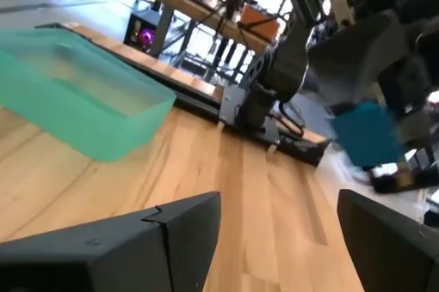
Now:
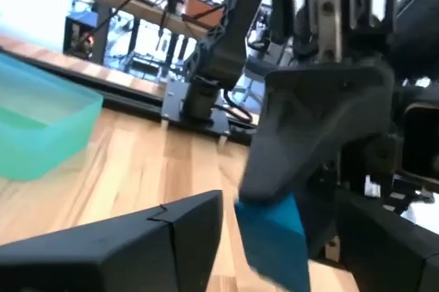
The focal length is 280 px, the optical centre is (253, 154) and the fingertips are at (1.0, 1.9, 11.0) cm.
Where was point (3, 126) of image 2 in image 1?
[98, 111]
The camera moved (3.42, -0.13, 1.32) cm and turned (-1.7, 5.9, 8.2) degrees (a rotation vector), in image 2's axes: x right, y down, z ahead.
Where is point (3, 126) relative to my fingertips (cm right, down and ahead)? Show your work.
Match in image 1: (98, 111)
Lens distortion: small
Without the rotation = (98, 111) rotated by (1.7, -5.9, -8.2) degrees = (52, 126)
Disparity in x = 52 - 3 = 49 px
Pixels from centre = 52 - 253 = -201 px
Depth = (focal length * move right - pixels from centre * move ahead) / disparity = (280 * 3.42 - (-201) * 1.32) / 49 = (957.6 - (-265.32)) / 49 = 1222.92 / 49 = 25.0 cm
Right of the camera ~ -22.6 cm
Down from the camera ~ -2.6 cm
Offset = (right, down, depth) - fingertips = (-22.6, -2.6, 25.0) - (1.0, 1.9, 11.0) = (-23.6, -4.5, 14.0) cm
Would closing now pinch that exact spot? no
